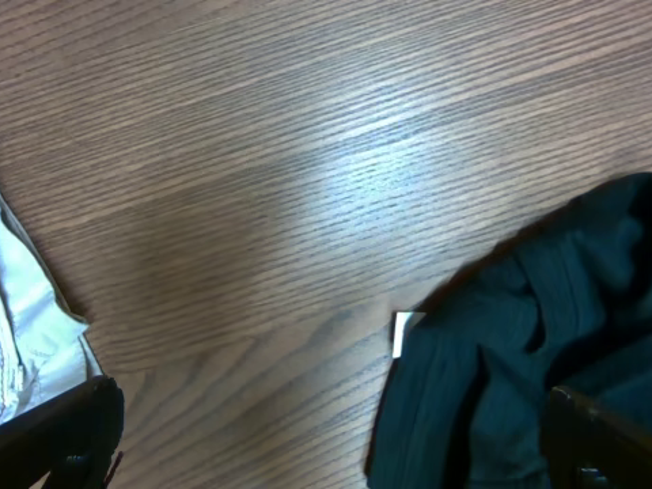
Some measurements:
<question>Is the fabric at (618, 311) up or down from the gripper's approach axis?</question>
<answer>down</answer>
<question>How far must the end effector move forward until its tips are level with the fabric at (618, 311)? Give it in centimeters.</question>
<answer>12.1 centimeters</answer>
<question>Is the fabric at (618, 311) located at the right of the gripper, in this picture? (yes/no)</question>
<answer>yes</answer>
